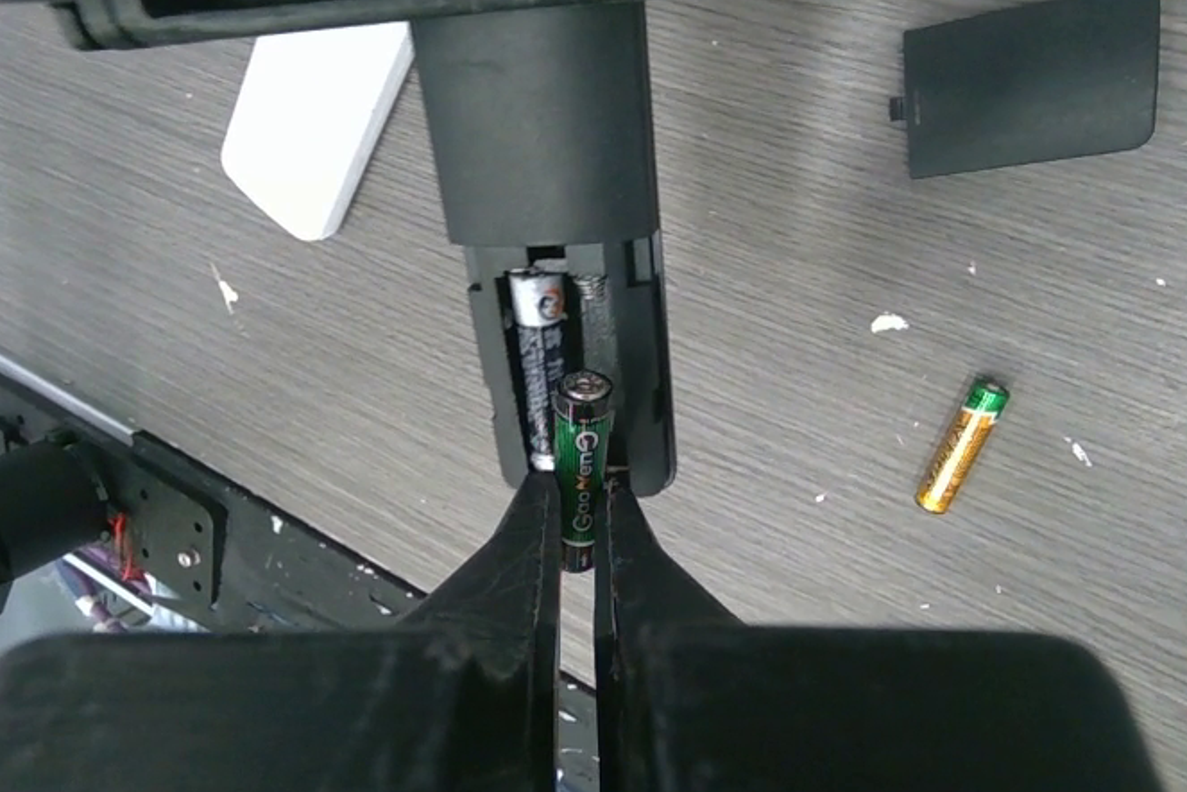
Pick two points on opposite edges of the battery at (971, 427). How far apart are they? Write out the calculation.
Actual size ≈ 4.3 cm
Edges: (929, 509), (995, 382)
Apparent size = √((995 − 929)² + (509 − 382)²) = 143 px
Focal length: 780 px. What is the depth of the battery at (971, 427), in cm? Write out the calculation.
Distance = focal length × actual size ÷ apparent size = 780 × 4.3 ÷ 143 = 23.5 cm
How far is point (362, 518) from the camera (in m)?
0.36
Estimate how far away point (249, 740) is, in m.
0.03
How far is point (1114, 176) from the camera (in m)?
0.20
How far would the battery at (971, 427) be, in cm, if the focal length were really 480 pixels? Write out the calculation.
Distance = focal length × actual size ÷ apparent size = 480 × 4.3 ÷ 143 = 14.4 cm
